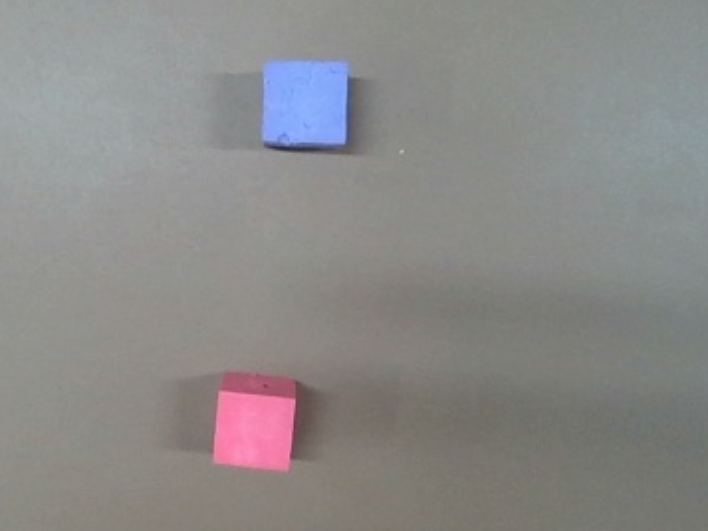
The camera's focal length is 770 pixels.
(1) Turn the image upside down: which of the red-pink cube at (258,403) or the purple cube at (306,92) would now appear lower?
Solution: The purple cube
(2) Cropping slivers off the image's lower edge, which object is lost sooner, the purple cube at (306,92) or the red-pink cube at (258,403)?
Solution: The red-pink cube
